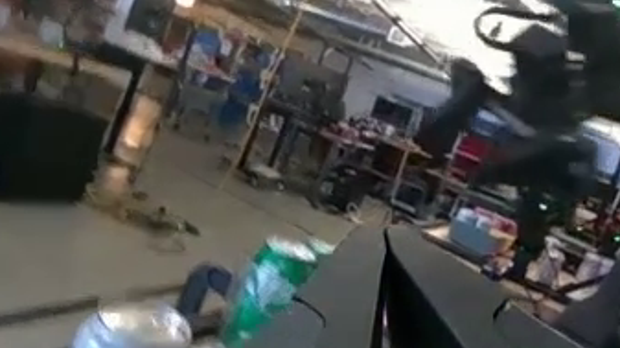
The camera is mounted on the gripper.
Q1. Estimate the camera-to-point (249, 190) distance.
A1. The distance from the camera to point (249, 190) is 5.07 metres.

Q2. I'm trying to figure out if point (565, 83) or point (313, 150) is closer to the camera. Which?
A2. Of point (565, 83) and point (313, 150), nearest the camera position is point (565, 83).

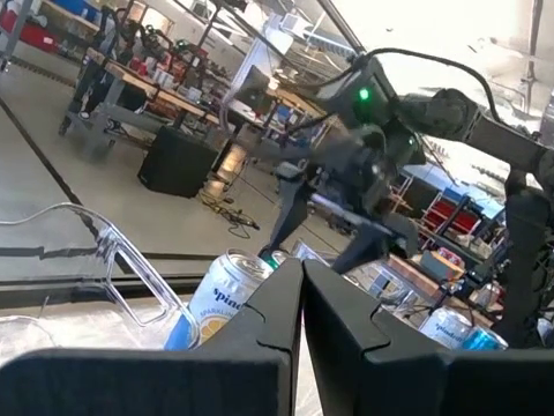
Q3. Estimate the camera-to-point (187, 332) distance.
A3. The distance from the camera to point (187, 332) is 0.35 metres.

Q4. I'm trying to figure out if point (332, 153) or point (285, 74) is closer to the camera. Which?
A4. Of point (332, 153) and point (285, 74), nearest the camera position is point (332, 153).

